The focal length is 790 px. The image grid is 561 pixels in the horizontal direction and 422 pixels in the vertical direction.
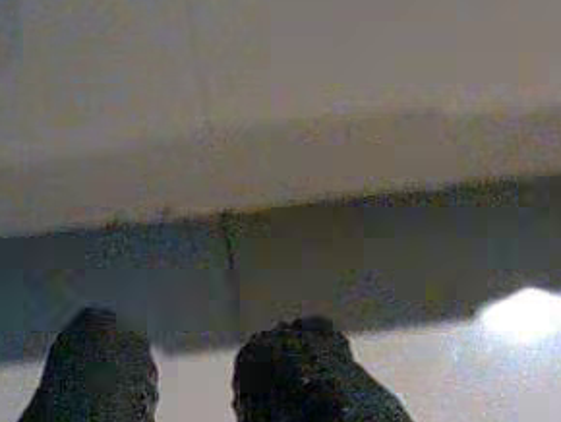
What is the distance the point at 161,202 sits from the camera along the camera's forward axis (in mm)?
529

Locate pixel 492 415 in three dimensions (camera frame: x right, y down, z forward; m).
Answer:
(0.167, 0.164, 0.638)

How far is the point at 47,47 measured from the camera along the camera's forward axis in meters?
0.277

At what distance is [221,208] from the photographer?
0.584 meters

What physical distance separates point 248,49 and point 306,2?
0.113ft

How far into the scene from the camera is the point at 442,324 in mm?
648

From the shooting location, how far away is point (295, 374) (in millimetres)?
84

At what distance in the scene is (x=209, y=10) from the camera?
0.283 metres

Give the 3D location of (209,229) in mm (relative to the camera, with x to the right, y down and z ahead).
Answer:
(-57, 15, 622)

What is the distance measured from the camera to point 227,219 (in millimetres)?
626

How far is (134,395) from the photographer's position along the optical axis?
7.8 centimetres

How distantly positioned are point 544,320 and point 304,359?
0.625m

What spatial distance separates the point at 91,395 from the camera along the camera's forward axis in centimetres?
7.3

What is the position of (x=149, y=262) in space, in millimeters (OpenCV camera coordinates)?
(-103, 40, 601)
